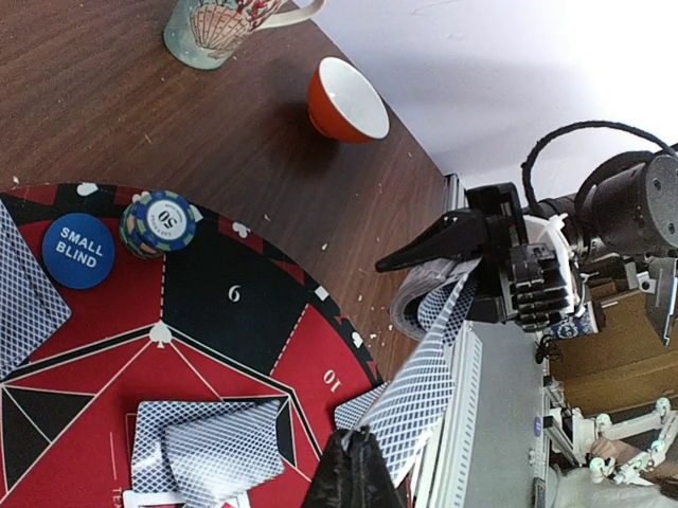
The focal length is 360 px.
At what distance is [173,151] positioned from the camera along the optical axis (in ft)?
0.82

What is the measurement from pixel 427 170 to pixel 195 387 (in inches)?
20.71

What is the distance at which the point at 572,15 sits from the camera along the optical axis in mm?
414

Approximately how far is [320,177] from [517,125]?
44.4cm

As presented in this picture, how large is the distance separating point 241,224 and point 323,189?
120mm

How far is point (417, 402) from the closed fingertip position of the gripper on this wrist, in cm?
2.9

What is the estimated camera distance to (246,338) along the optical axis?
0.25 meters

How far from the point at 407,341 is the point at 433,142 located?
0.43 m

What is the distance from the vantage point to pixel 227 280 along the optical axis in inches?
9.97

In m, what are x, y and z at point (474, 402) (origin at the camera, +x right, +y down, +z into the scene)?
(0.180, 0.200, 0.469)

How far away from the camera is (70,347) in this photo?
157mm

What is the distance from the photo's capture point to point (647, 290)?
0.70m

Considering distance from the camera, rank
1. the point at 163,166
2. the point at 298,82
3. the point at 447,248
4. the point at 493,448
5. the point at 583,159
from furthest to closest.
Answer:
the point at 583,159 → the point at 493,448 → the point at 298,82 → the point at 163,166 → the point at 447,248

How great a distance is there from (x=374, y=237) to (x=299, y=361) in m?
0.19

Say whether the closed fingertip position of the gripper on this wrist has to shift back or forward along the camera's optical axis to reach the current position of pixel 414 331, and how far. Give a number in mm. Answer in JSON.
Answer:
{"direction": "forward", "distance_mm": 97}

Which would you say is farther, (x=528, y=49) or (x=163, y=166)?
(x=528, y=49)

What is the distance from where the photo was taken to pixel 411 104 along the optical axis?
2.036ft

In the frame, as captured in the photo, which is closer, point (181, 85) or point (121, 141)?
point (121, 141)

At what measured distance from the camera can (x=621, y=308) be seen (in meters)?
2.16

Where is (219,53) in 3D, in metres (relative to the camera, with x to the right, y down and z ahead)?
(-0.122, -0.199, 0.281)

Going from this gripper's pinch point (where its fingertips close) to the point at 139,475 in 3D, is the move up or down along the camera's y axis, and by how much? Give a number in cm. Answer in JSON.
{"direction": "down", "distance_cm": 7.0}

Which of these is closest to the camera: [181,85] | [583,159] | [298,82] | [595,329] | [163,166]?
[163,166]

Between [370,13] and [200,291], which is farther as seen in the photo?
[370,13]

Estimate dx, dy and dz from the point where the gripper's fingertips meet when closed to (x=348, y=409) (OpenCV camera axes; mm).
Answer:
(-2, 71, 195)

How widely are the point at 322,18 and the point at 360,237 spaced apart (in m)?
0.44

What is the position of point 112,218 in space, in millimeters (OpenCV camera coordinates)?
(-155, -30, 198)

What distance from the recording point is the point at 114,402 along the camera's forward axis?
167mm
